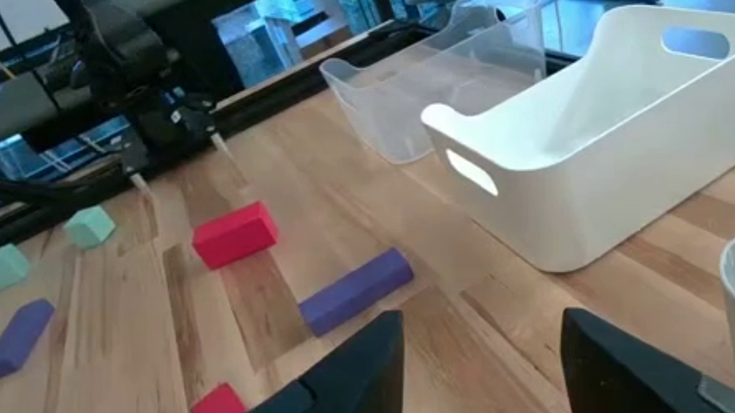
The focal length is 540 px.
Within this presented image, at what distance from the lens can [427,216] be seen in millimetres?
414

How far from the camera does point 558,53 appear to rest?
539 millimetres

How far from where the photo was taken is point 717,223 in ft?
0.96

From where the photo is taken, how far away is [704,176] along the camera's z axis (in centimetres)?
31.3

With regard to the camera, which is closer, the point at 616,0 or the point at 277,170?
the point at 277,170

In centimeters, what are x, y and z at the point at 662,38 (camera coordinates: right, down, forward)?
(22.1, -12.6, 38.2)

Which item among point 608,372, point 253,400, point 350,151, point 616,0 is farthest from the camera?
point 616,0

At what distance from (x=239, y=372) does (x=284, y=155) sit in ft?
1.03

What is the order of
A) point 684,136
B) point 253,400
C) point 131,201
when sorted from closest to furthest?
point 684,136
point 253,400
point 131,201

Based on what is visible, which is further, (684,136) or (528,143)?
(528,143)

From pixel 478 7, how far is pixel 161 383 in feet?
1.64

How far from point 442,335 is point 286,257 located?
0.17 metres

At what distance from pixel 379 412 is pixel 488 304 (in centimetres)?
24.6

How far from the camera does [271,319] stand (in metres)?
0.38

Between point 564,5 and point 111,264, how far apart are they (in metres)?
3.40

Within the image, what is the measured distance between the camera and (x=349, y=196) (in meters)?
0.48

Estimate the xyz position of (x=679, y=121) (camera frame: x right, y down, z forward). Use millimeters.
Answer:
(173, -47, 280)

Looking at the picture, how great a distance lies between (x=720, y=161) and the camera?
1.029 feet

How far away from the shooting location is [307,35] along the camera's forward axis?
3563 millimetres

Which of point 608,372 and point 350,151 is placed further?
point 350,151

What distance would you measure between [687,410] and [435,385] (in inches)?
9.12

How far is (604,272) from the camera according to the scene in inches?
11.65

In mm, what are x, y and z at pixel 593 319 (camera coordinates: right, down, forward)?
(42, 21, 93)
